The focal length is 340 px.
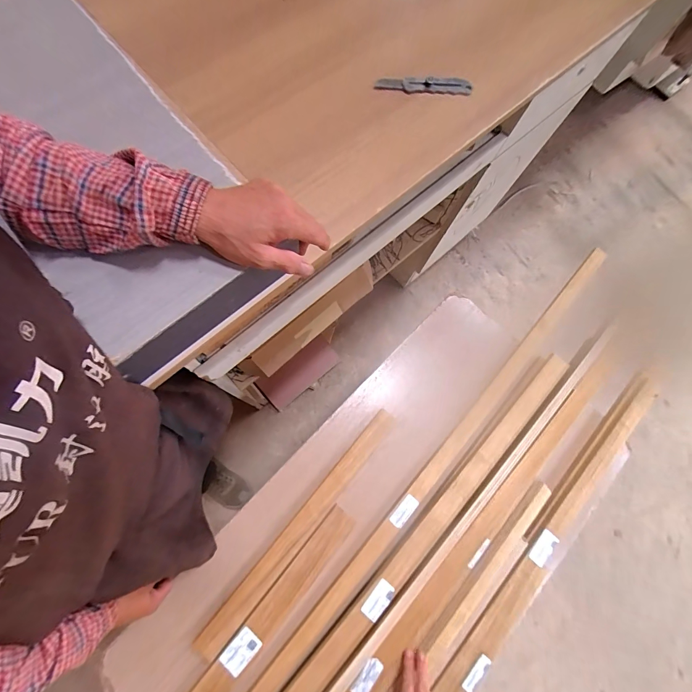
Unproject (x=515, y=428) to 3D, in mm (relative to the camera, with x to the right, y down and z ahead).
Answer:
(317, 154, 654)

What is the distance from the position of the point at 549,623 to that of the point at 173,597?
3.695ft

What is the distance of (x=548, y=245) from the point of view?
1466 mm

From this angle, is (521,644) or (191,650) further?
(521,644)

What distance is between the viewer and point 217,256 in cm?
37.1

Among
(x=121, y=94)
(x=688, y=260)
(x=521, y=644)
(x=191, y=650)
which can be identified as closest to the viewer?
(x=121, y=94)

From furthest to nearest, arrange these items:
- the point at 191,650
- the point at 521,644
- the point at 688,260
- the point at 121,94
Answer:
the point at 688,260 > the point at 521,644 > the point at 191,650 > the point at 121,94

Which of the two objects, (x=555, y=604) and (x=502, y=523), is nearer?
(x=502, y=523)

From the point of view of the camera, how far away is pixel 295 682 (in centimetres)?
53.3

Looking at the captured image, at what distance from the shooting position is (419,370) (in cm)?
71.5

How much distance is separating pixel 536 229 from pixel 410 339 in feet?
3.50

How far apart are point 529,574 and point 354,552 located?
30.6cm

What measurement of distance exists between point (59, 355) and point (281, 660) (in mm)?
591

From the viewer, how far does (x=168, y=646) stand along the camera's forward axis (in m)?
0.55

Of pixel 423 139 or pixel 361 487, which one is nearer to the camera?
pixel 423 139

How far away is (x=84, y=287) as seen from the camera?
0.35 metres

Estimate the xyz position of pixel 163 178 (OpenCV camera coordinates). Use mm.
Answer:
(-174, -159, 324)

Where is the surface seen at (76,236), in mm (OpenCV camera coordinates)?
(-264, -107, 332)

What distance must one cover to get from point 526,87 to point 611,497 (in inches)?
50.18

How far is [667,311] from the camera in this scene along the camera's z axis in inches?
53.22

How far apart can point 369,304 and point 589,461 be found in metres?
0.85

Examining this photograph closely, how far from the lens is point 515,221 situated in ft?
4.90

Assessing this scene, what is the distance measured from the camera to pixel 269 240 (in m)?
0.35
